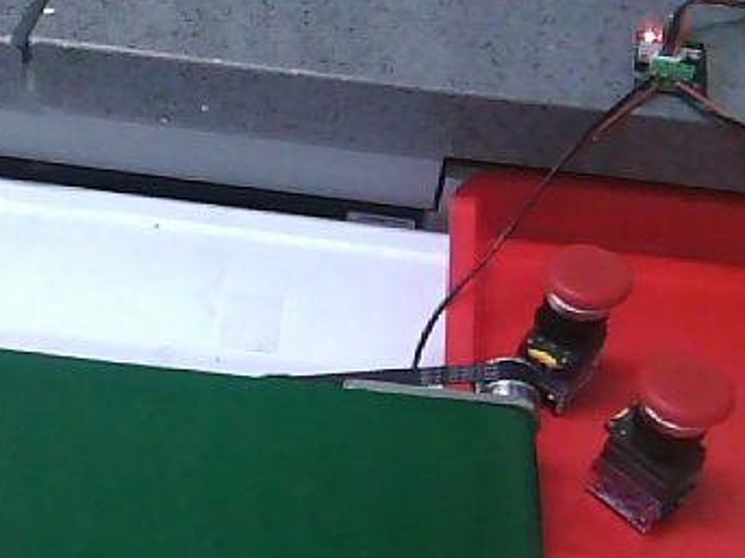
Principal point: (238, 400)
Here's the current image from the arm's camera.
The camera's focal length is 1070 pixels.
Q1. Locate the red button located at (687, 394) in 3D relative to the camera. Output x, y, z in centimetres, where the axes are x right, y down, z forward.
A1. (17.6, -0.2, 42.2)

